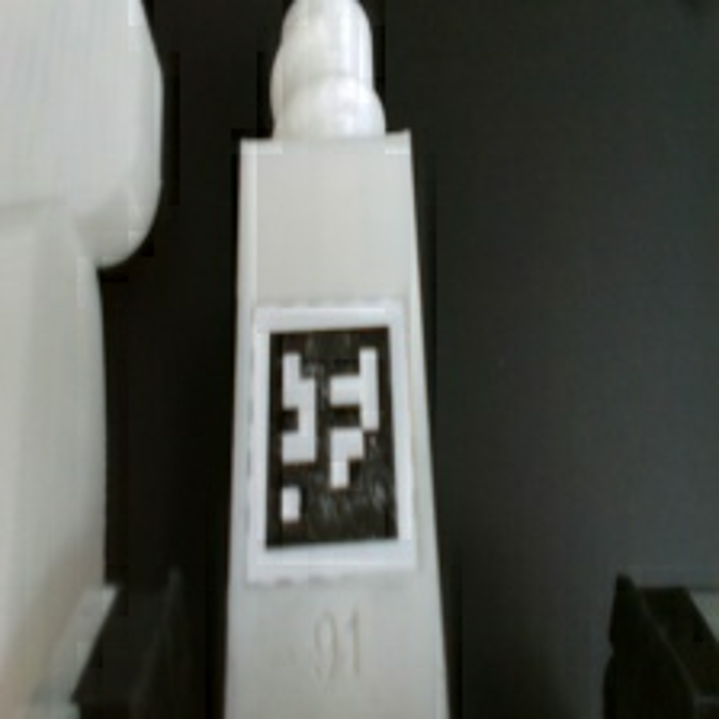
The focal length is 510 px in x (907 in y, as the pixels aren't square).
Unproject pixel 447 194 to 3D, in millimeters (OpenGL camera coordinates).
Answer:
(20, 22, -124)

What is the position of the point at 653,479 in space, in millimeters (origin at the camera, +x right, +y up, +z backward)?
(62, -15, -109)

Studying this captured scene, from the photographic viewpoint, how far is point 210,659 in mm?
99

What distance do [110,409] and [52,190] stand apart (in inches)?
1.13

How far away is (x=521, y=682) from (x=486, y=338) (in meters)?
0.041

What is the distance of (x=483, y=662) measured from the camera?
10.0 centimetres

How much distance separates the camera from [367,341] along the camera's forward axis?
0.267 feet

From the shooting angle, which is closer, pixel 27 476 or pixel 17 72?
pixel 27 476

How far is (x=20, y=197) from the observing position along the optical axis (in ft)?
0.306

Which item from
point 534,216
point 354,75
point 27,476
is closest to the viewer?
point 27,476

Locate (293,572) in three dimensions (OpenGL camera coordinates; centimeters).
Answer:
(-1.0, -1.8, -7.3)

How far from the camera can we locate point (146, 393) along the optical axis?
0.111 meters

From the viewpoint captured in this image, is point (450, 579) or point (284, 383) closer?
point (284, 383)

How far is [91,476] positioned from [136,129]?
38 millimetres

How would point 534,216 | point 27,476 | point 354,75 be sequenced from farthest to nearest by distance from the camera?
point 534,216, point 354,75, point 27,476

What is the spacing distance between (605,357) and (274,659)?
8.4 cm

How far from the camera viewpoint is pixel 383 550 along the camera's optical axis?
0.074 meters

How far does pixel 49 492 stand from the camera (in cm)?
7.7

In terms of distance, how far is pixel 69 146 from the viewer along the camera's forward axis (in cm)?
9.7

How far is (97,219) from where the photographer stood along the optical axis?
0.094 m

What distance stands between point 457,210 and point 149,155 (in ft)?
0.226

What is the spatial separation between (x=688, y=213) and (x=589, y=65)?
0.032 metres

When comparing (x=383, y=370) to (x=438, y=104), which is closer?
(x=383, y=370)
